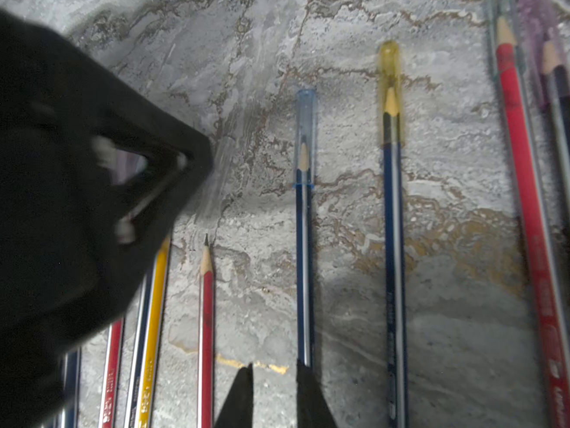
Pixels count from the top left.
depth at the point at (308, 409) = 80 mm
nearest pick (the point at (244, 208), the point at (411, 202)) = The point at (411, 202)
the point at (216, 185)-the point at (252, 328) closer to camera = The point at (252, 328)
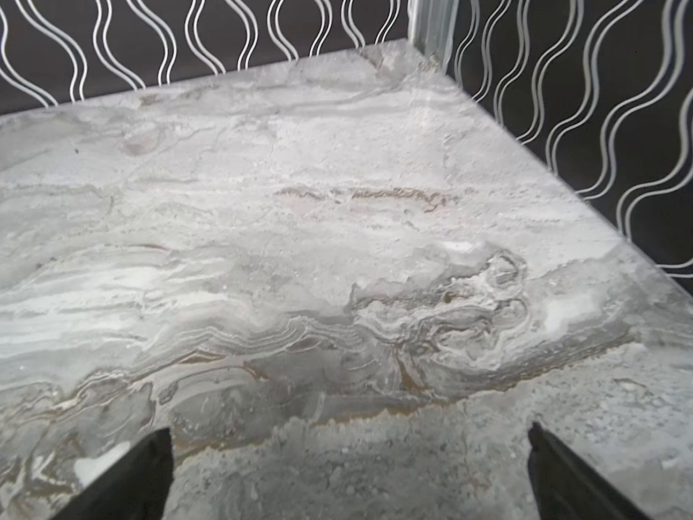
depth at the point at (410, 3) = 399 mm
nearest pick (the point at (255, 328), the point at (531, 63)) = The point at (255, 328)
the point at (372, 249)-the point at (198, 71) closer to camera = The point at (372, 249)
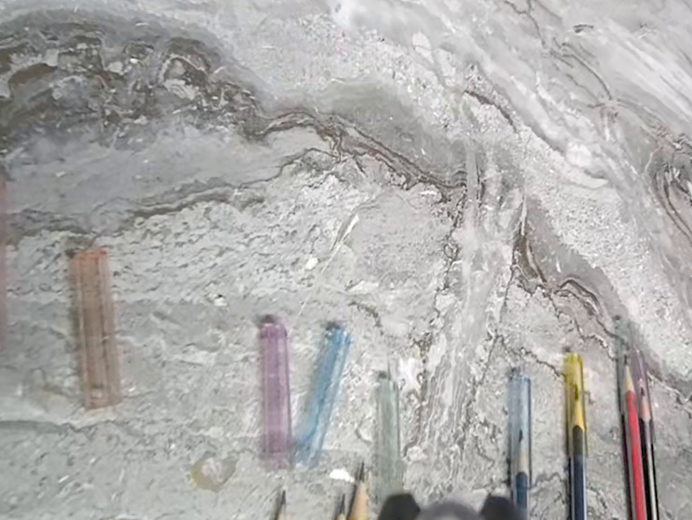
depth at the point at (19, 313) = 210 mm
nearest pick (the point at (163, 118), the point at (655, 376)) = The point at (163, 118)
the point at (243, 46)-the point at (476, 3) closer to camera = The point at (243, 46)
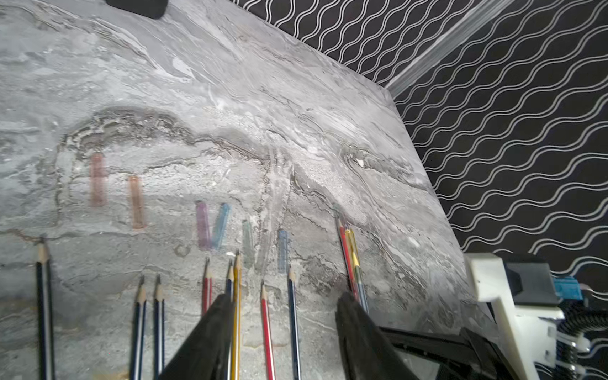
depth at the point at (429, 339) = 226 mm
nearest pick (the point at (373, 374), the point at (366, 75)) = The point at (373, 374)
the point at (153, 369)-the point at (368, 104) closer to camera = The point at (153, 369)
